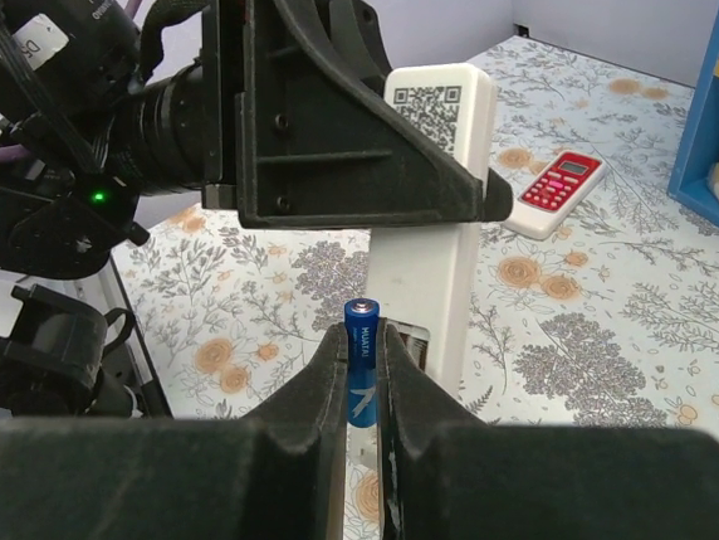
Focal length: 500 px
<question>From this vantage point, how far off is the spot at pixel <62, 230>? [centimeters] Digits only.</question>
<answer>25.6</answer>
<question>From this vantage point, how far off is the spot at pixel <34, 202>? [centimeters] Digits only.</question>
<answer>24.4</answer>
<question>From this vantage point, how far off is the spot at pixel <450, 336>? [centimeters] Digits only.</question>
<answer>16.9</answer>
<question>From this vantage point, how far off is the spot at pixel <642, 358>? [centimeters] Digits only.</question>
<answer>38.0</answer>
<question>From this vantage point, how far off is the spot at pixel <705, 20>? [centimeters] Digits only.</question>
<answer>57.5</answer>
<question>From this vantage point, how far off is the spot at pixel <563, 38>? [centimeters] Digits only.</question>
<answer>76.2</answer>
